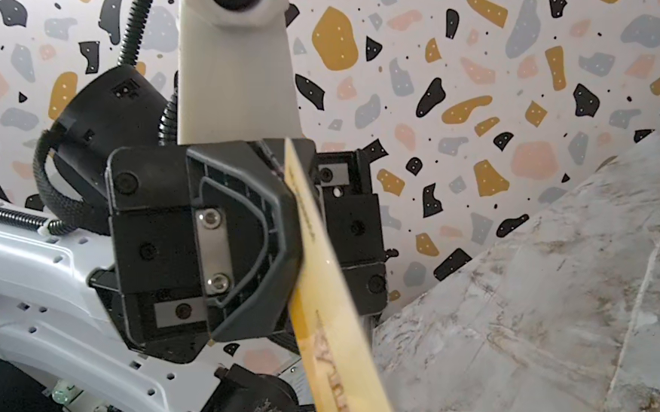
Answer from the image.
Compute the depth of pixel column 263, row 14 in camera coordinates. 7.8 inches.
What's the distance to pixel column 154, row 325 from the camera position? 7.8 inches.
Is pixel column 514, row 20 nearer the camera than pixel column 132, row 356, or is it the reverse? Pixel column 132, row 356.
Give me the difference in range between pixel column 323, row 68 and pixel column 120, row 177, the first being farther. 18.9 inches.
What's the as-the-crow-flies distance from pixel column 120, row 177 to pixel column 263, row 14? 2.9 inches.
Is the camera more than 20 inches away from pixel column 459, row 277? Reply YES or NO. YES.
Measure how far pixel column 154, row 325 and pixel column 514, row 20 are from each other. 22.5 inches.
